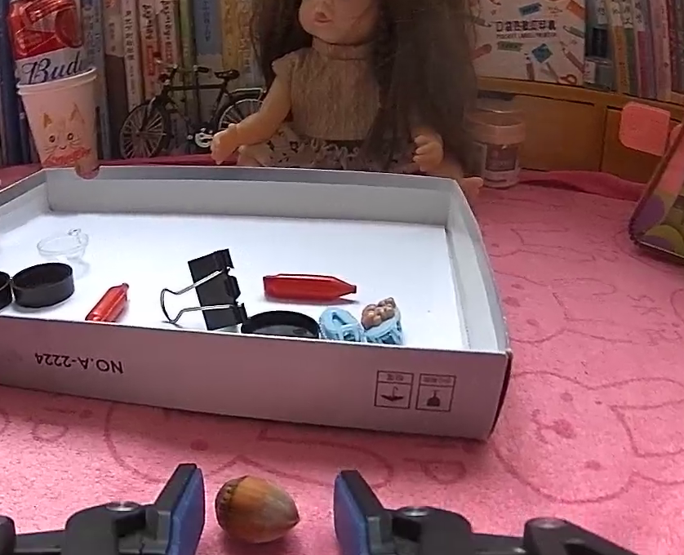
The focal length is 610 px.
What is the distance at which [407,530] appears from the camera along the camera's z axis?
9.7 cm

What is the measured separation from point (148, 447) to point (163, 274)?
14.4cm

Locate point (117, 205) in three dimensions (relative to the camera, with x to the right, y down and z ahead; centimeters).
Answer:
(-16.2, -5.5, 42.0)

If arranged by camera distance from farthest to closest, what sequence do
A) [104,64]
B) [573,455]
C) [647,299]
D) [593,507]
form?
[104,64] > [647,299] > [573,455] > [593,507]

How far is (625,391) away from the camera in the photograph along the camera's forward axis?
0.786 feet

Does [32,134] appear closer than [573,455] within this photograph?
No

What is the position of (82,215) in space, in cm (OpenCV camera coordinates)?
(-18.8, -4.8, 41.6)

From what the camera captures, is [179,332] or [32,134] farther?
[32,134]

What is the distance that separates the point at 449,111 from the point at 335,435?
12.43 inches

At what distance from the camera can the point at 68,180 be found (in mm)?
418

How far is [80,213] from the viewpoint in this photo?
0.421 meters

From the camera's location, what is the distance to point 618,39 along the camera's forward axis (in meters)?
0.514

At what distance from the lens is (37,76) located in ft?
1.579

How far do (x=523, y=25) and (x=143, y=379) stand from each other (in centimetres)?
47.5

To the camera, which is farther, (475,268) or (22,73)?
(22,73)

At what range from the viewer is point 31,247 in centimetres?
35.4

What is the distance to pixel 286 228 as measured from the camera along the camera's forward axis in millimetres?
390

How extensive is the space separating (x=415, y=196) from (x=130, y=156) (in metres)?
0.325

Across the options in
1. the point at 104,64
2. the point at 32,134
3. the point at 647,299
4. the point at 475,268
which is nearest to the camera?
the point at 475,268

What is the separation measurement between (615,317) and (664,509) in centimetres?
14.4

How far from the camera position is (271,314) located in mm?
270

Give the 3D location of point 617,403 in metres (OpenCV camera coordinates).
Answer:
(0.115, 0.049, 0.230)

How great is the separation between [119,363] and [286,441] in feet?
0.215
